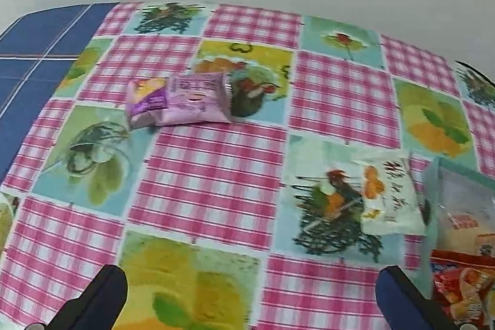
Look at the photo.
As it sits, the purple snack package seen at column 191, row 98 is 0.038 meters tall.
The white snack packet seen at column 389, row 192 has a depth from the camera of 0.240 meters.
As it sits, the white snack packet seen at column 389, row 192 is 0.017 meters tall.
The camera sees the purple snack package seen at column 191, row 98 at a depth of 0.256 meters.
